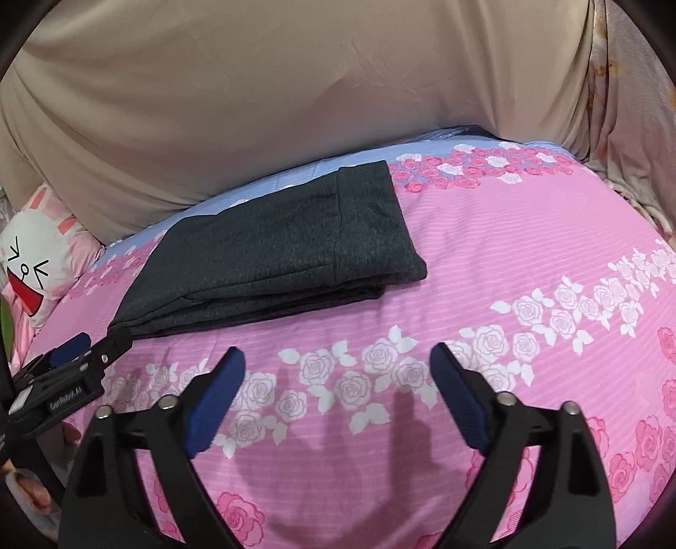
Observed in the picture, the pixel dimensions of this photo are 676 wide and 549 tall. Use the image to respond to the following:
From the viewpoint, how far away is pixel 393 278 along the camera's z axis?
0.169 meters

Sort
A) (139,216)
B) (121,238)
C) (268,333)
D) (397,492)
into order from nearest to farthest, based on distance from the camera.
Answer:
(397,492)
(268,333)
(139,216)
(121,238)

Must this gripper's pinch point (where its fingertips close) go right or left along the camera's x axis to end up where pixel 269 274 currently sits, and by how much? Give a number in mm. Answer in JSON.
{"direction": "left", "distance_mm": 44}

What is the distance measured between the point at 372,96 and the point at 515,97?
0.247m

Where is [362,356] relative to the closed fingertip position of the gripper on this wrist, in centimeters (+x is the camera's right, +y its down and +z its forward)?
(1.5, 1.2, 1.9)

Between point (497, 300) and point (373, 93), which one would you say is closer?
point (497, 300)

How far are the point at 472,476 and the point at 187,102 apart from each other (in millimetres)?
494

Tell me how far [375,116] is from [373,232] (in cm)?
29.3

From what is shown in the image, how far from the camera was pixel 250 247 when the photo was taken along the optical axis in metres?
0.223

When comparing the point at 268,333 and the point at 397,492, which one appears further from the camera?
the point at 268,333

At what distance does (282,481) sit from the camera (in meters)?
0.100

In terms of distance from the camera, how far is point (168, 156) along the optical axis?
35.6 cm

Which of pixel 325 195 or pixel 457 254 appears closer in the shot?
pixel 457 254

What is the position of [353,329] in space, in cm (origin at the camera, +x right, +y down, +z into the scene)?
(1.1, 3.5, 16.4)

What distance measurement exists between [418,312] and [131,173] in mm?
563

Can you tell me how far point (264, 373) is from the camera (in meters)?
0.154

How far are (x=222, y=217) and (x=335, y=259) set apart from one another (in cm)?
21.2

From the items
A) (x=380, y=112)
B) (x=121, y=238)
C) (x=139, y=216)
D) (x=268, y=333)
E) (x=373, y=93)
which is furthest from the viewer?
(x=121, y=238)

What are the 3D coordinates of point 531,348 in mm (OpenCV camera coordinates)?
(116, 44, 118)

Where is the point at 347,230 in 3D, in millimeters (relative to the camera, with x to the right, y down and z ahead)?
(9, -32, 185)

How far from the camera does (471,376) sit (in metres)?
0.079

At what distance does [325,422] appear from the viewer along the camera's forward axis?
0.123m

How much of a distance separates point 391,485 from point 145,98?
0.519 metres

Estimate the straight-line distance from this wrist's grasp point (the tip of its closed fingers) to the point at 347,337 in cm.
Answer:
3.2

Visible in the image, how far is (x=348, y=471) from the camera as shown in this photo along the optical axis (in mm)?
100

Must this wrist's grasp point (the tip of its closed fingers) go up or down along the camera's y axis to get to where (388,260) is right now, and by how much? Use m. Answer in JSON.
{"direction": "up", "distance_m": 0.045}

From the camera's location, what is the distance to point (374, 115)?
1.168 ft
